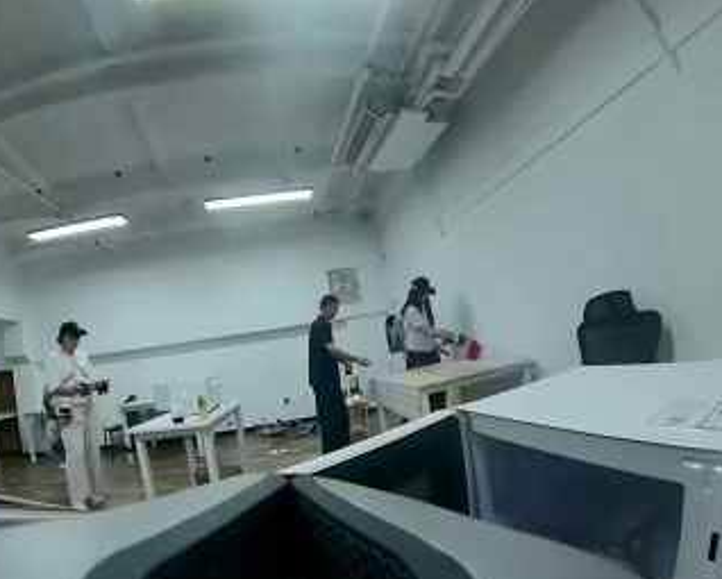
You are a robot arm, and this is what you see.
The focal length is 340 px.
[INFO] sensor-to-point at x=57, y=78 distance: 1.8 m
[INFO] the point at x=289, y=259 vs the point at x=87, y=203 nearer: the point at x=87, y=203
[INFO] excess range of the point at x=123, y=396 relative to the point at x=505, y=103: 1.5 m
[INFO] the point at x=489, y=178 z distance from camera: 2.9 m
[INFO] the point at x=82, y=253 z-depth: 4.1 m
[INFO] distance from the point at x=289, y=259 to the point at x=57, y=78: 3.7 m
